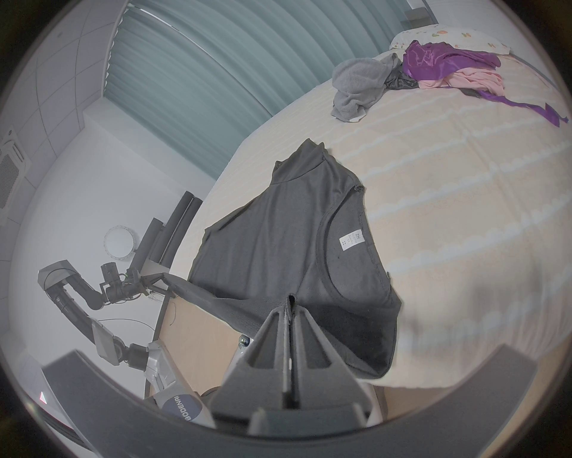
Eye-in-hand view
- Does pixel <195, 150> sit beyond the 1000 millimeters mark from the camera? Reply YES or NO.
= YES
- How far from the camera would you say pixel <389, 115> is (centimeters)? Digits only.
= 25.3
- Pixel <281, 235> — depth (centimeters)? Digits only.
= 28.4
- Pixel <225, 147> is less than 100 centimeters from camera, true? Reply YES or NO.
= NO
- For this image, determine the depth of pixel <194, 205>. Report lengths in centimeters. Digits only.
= 222.7
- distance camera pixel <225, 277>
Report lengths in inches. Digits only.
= 13.4
